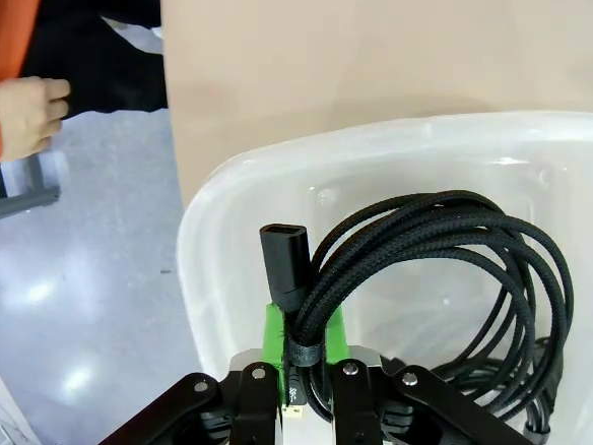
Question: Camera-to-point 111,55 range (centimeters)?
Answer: 49.1

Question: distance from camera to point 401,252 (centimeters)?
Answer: 12.7

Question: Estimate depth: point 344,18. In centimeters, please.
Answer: 19.2

